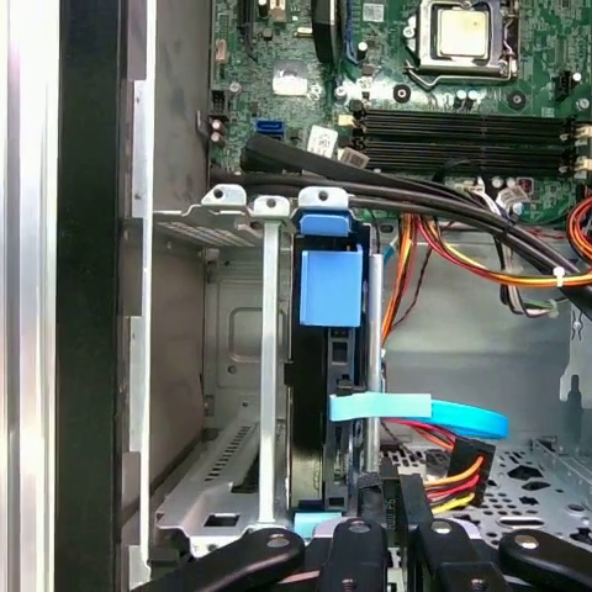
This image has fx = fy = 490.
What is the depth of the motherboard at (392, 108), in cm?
31.4
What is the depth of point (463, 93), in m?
0.306
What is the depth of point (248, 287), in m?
0.321
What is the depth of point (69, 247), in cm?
14.9
